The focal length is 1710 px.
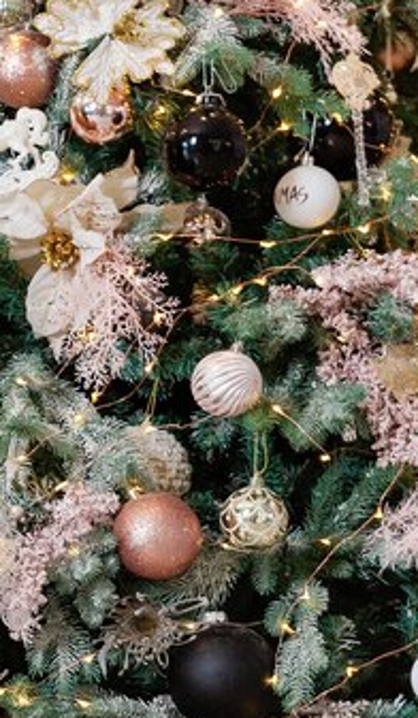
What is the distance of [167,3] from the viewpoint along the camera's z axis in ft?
6.79

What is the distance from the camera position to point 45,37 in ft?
7.00

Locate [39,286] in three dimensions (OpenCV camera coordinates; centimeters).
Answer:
(-20, -9, 203)

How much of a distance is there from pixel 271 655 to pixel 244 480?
0.27 m

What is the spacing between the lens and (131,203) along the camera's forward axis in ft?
6.91

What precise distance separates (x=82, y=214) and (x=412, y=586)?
0.61 metres

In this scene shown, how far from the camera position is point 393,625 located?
2.13 metres

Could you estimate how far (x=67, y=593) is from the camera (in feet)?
6.49

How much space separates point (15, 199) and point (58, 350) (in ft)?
0.61

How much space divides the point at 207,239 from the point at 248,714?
0.57m

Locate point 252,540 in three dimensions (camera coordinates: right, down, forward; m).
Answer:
(0.05, 0.21, 1.94)

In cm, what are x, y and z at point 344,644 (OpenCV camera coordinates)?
(16, 34, 201)

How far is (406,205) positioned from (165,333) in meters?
0.33

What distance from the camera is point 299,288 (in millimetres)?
2046

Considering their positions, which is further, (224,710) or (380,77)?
(380,77)

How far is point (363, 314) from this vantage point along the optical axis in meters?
2.07

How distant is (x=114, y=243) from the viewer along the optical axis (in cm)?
203

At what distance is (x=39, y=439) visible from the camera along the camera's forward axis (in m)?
1.97

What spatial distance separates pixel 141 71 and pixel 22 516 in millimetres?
546
